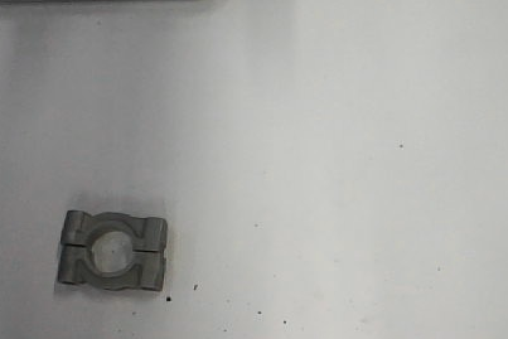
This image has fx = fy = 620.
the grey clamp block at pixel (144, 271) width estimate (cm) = 5.2
